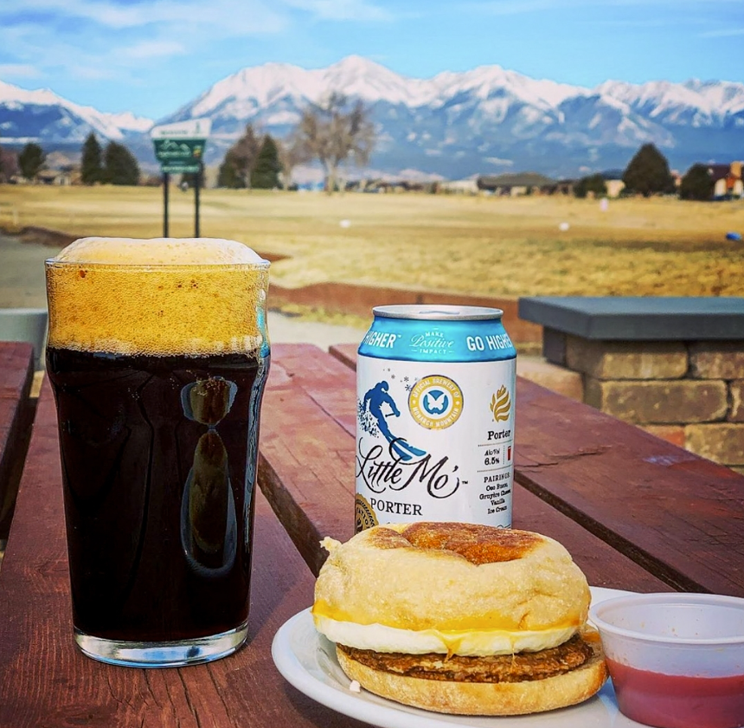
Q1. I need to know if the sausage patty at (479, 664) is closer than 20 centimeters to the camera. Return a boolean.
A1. False

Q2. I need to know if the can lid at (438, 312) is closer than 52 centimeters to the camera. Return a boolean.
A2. False

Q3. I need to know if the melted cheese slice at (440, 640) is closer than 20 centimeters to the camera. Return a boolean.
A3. False

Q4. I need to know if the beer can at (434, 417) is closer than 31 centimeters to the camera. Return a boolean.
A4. False

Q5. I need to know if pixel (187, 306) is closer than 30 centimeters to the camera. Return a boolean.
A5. False

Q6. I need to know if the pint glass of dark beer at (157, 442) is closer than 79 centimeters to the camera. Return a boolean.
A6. True

